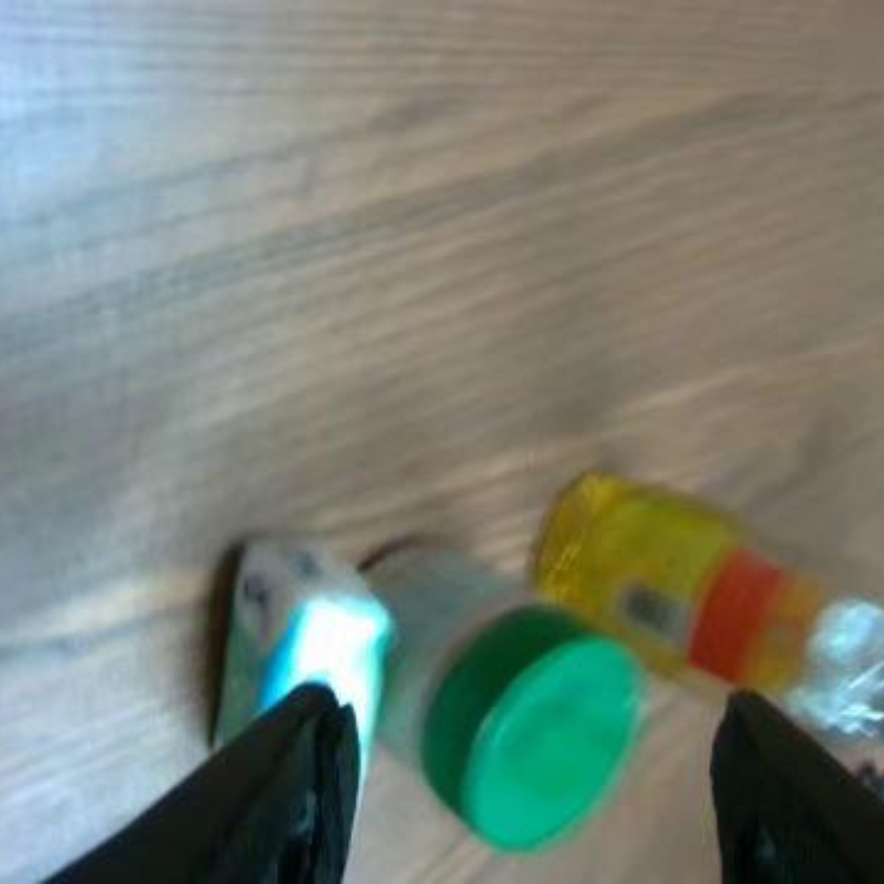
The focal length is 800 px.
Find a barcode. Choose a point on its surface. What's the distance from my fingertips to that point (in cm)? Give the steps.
Where the fingertips would meet: at (516, 726), depth ≈ 9.5 cm
Barcode: at (656, 612), depth ≈ 27.7 cm
Forward = object depth − fingertip depth = 27.7 − 9.5 = 18.2 cm
Right of the fingertips ≈ 4.7 cm
Down from the fingertips ≈ 2.5 cm
Total distance = √(forward² + right² + down²) = √(18.2² + 4.7² + 2.5²) = 19.0 cm
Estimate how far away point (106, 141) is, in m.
0.19
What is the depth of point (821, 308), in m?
0.41
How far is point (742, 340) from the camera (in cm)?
37.6
